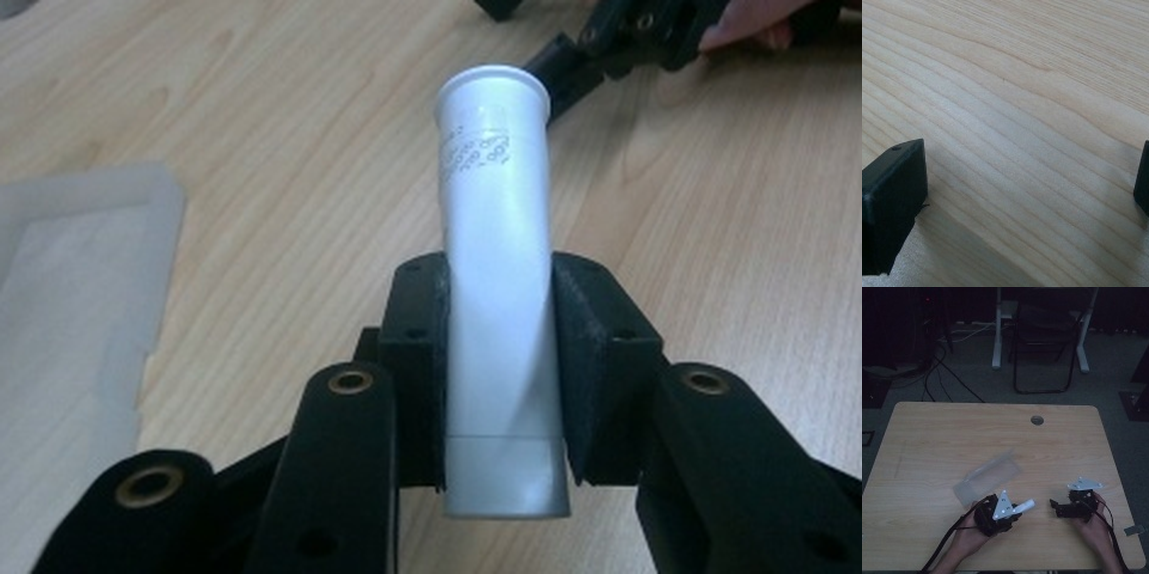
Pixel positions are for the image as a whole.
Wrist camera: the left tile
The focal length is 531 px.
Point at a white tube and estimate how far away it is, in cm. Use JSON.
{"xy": [497, 293], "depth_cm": 9.6}
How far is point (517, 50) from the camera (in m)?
0.249
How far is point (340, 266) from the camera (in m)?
0.191
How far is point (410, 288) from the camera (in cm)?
9.3
